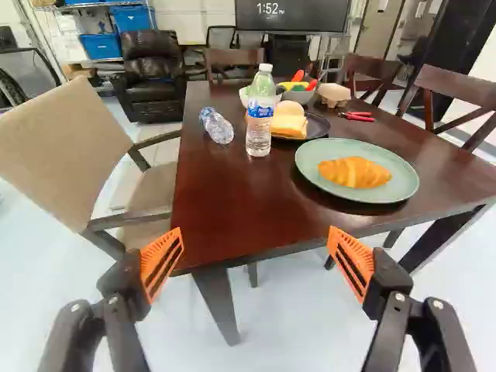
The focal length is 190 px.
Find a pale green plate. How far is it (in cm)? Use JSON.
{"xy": [310, 164], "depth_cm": 42.7}
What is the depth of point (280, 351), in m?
0.72
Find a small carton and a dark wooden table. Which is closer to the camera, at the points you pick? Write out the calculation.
Small carton: at (333, 94), depth ~ 74.6 cm
Dark wooden table: at (225, 210), depth ~ 32.7 cm
Comparison: 32.7 < 74.6
Closer: dark wooden table
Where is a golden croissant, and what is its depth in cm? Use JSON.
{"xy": [356, 173], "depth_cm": 36.2}
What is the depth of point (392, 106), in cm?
297.9
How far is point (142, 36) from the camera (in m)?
2.15
